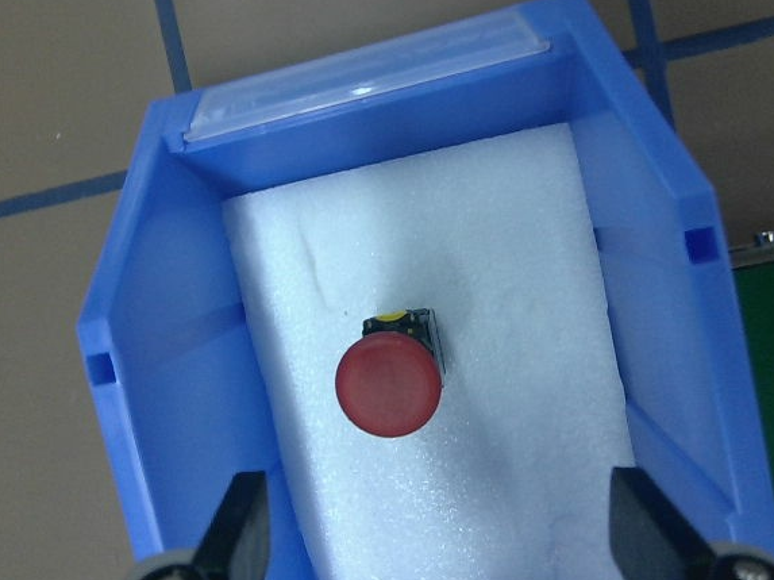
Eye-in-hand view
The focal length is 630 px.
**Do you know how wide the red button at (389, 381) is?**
The red button at (389, 381) has a width of 1.5 inches.

